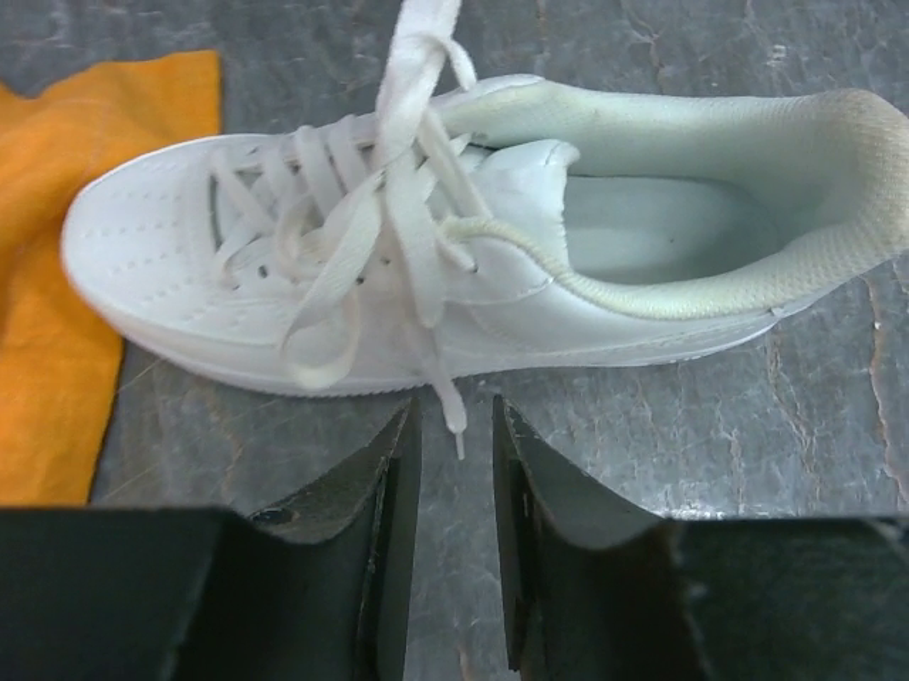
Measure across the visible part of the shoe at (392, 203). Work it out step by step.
Actual size ≈ 22.6 cm
Edges: (154, 152), (821, 296)
Size in the image = √((821 − 154)² + (296 − 152)²) = 682 px
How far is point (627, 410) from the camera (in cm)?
23.7
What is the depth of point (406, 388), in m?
0.23
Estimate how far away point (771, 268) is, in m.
0.15
